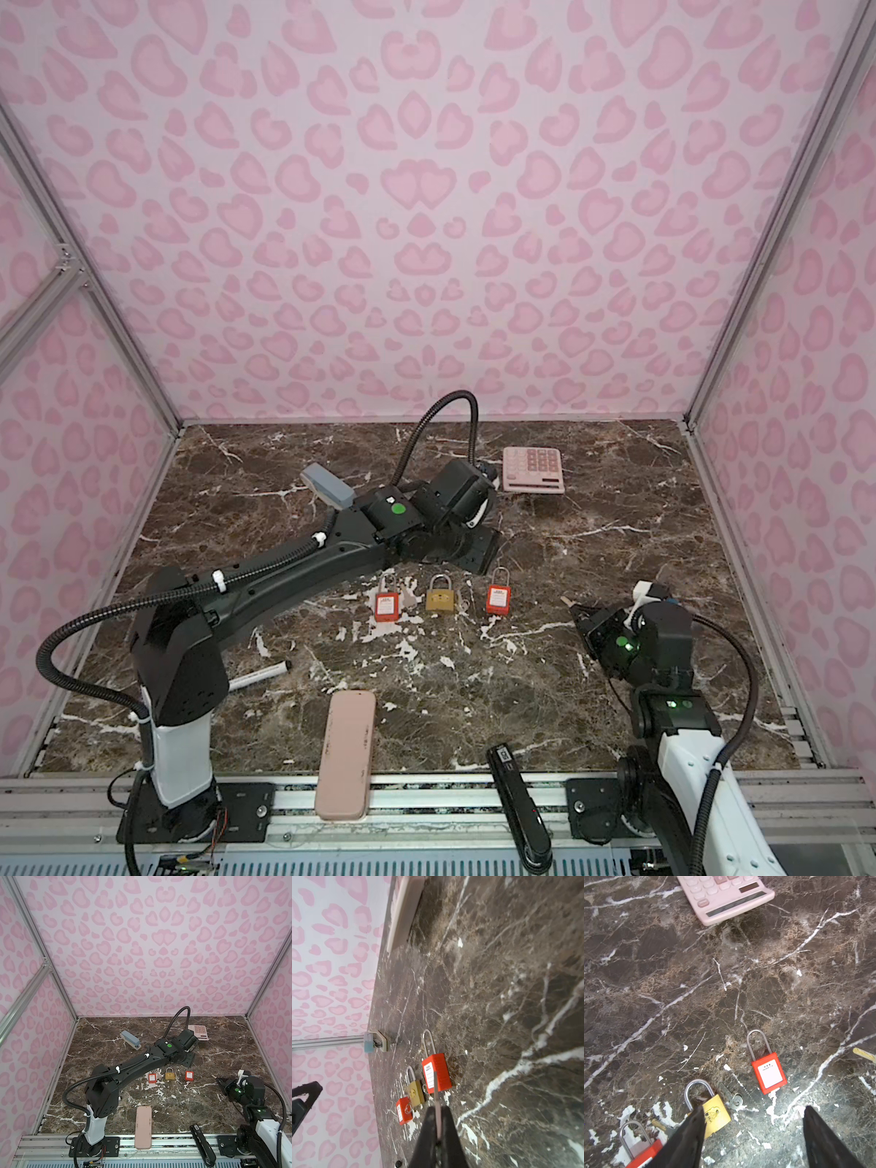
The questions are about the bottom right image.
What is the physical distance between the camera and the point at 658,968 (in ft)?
0.91

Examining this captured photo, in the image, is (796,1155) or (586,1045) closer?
(796,1155)

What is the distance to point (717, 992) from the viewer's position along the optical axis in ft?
0.88

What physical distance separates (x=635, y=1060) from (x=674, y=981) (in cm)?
12.2

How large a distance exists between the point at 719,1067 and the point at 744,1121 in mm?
83

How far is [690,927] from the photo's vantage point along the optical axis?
0.28 metres

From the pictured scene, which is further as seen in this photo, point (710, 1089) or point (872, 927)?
point (872, 927)

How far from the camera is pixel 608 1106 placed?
0.25m

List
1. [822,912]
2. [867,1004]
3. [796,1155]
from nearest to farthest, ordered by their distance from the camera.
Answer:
[796,1155], [867,1004], [822,912]

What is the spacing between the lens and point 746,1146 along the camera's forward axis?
0.778 ft

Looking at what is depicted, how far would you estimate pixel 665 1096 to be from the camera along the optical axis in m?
0.25

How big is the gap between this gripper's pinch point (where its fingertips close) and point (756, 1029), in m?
0.17

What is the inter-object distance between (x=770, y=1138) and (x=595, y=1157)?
23.7 centimetres

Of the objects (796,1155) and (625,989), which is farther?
(625,989)

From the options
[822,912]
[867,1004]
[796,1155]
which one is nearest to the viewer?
[796,1155]

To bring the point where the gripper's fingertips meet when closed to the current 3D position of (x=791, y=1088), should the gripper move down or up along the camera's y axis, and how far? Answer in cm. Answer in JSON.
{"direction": "down", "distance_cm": 4.7}

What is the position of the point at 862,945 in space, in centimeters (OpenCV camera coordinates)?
(24.7, -13.3, 27.2)

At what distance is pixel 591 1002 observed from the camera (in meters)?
0.27

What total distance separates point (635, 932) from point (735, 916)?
0.16 meters

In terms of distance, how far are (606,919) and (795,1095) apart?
0.40m

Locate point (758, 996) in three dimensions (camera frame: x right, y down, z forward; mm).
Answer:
(49, -38, 265)

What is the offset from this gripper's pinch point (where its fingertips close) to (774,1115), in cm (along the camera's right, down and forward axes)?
(5.5, 8.3, 14.8)

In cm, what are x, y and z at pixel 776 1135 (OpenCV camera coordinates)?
(7.0, 15.9, 23.7)

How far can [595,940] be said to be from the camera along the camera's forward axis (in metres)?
0.28

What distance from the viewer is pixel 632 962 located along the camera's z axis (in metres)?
0.28

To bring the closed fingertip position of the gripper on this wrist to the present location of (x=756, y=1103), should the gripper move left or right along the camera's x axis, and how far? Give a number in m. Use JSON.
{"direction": "right", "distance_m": 0.029}

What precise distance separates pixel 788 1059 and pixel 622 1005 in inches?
10.40
